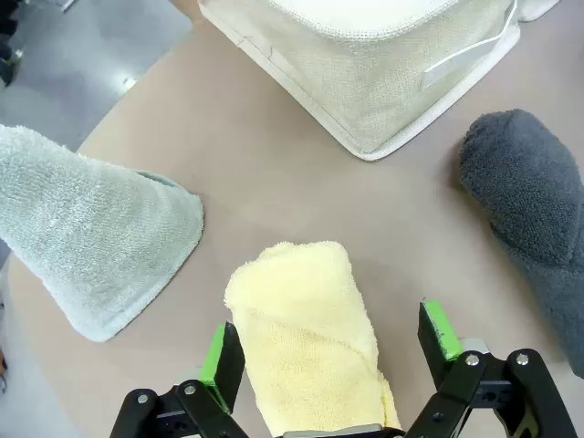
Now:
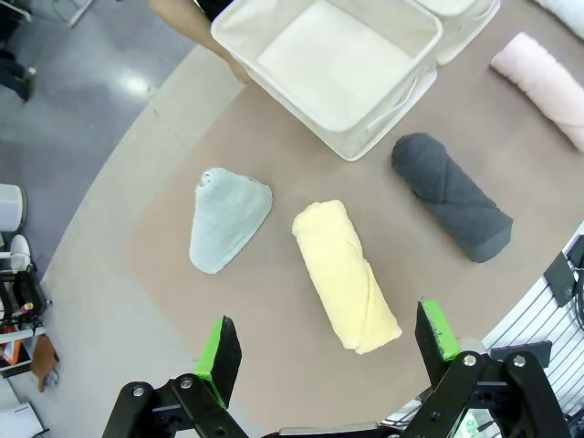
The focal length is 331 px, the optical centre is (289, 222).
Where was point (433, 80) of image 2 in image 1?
[517, 39]
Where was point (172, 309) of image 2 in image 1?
[54, 376]
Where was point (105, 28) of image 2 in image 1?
[95, 15]
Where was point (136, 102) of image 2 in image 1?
[111, 96]
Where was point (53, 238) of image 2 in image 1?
hidden
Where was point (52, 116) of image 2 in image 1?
[29, 104]
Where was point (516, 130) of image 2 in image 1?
out of view
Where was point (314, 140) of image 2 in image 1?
[298, 114]
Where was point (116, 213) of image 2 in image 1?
hidden
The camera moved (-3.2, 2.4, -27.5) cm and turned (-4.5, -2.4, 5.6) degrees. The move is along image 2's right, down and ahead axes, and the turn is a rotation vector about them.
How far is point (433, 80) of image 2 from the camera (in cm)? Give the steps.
Match in image 1: (517, 39)
Lens distortion: too large to triangulate
Depth ≈ 47.1 cm
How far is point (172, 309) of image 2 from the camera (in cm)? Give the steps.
Match in image 1: (54, 376)
Lens distortion: too large to triangulate
Depth ≈ 61.0 cm
